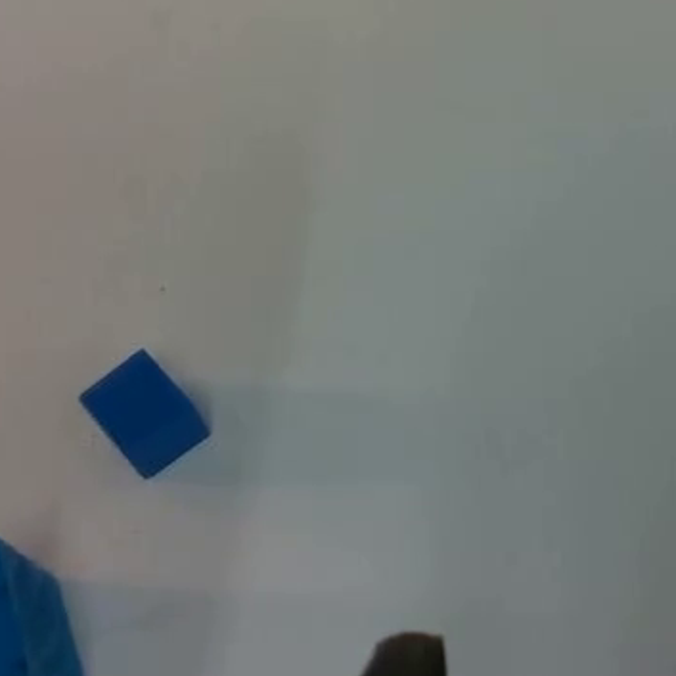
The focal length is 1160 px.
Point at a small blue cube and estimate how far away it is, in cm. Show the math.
Location: (144, 414)
Endpoints: (111, 372), (179, 455)
Size in the image = √((179 - 111)² + (455 - 372)²) = 107 px
Actual size ≈ 3.8 cm
Distance from the camera = focal length · actual size / size in the image = 1160 · 3.8 / 107 = 41.2 cm
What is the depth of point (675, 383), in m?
0.437
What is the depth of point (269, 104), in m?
0.506
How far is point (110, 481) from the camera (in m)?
0.434
